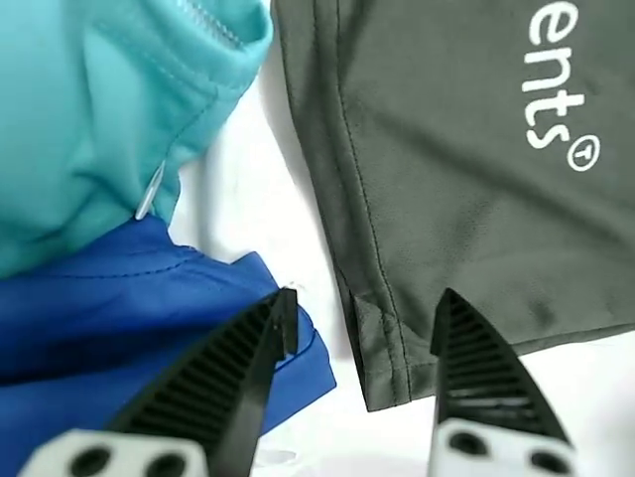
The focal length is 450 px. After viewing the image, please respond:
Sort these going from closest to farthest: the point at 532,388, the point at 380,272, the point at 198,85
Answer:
the point at 532,388
the point at 198,85
the point at 380,272

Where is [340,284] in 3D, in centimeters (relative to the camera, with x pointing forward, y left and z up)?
(18.2, -1.4, -2.1)

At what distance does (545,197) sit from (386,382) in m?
0.101

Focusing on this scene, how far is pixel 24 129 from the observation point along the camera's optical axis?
119mm

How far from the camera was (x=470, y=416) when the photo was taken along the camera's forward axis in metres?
0.081

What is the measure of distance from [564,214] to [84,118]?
0.543ft

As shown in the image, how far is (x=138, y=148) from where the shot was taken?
13.2 cm

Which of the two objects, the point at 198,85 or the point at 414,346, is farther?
the point at 414,346

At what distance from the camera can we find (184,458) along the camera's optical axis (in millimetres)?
72

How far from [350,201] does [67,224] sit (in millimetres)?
91

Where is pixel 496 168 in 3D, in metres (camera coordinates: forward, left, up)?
(0.159, -0.066, 0.023)

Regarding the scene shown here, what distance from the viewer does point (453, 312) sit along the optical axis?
11.6 centimetres

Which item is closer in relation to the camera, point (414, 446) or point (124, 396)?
point (124, 396)

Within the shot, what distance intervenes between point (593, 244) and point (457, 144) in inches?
2.99

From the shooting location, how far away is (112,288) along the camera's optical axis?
0.136 m

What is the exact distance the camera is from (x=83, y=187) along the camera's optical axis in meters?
0.132

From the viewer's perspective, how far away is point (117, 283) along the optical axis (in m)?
0.137

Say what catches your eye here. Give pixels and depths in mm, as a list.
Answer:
- teal garment (110, 109): 123 mm
- blue shirt (120, 308): 137 mm
